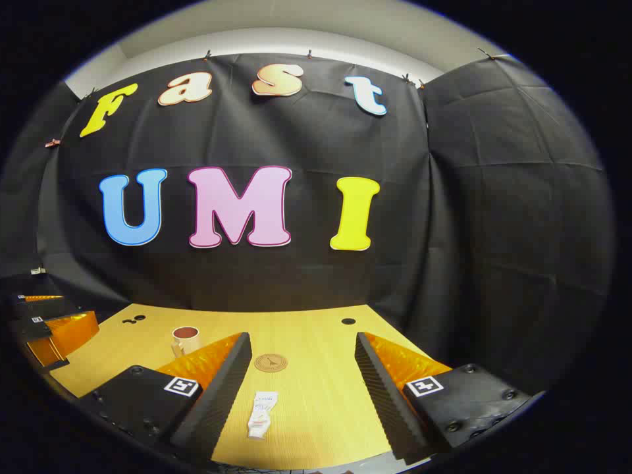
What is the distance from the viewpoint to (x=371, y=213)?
799 millimetres

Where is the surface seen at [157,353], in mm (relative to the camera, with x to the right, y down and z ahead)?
(-461, 389, 401)

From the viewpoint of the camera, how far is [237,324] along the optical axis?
668 millimetres

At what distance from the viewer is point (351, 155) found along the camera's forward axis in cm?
74.0

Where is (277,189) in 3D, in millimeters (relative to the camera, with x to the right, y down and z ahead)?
(-128, -180, 689)

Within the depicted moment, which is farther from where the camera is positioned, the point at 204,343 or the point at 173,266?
the point at 173,266

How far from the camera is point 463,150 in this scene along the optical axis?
653 millimetres

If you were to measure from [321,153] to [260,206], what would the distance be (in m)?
0.305

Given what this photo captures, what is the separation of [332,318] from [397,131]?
92.0 centimetres

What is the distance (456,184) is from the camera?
71.0 centimetres

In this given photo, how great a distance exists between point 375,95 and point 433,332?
1186 millimetres

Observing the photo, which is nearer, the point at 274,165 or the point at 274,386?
the point at 274,386

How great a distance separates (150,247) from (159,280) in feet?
0.510

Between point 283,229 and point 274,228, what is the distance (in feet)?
0.097

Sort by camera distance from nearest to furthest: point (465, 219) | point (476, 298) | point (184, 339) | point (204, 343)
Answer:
point (184, 339), point (204, 343), point (476, 298), point (465, 219)

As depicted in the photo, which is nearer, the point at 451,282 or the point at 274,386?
the point at 274,386

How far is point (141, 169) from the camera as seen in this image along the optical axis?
53.9cm

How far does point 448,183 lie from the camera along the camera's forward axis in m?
0.747

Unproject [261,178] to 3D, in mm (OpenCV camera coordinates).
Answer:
(-180, -224, 666)

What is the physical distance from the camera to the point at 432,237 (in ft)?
2.655

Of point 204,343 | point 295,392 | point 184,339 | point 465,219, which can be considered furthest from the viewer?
point 465,219

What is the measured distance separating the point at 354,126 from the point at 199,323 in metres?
1.034

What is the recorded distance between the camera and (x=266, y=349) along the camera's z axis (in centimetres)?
52.8
